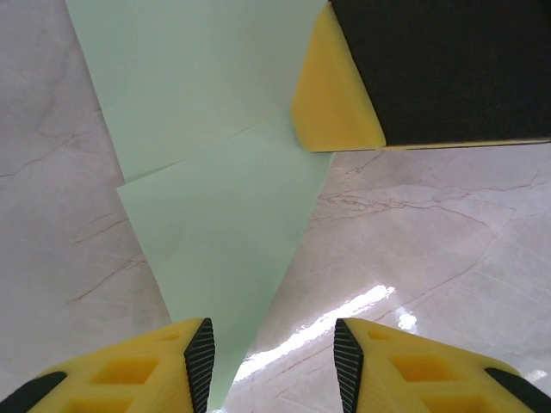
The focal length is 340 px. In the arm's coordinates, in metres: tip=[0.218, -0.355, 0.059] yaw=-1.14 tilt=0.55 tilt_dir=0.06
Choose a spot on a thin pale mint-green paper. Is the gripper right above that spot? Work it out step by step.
Thin pale mint-green paper: pixel (219, 218)
Spot straight below the gripper: (249, 302)
Gap right in the image ≈ -0.012 m
Gap up in the image ≈ 0.033 m
Image right, in the arm's axes = (cos(yaw), sin(yaw)) = (cos(-1.14), sin(-1.14)) = (0.418, -0.909)
Image up, in the arm's axes = (-sin(yaw), cos(yaw)) = (0.909, 0.418)
Move = gap right · image right + gap up · image up = -0.012 · (0.418, -0.909) + 0.033 · (0.909, 0.418) = (0.025, 0.025) m
New position = tip + move = (0.218, -0.355) + (0.025, 0.025) = (0.243, -0.330) m
Distance to move = √(0.025² + 0.025²) = 0.035 m
Lined up (within 0.02 m)? 0.035 ≥ 0.02, so no
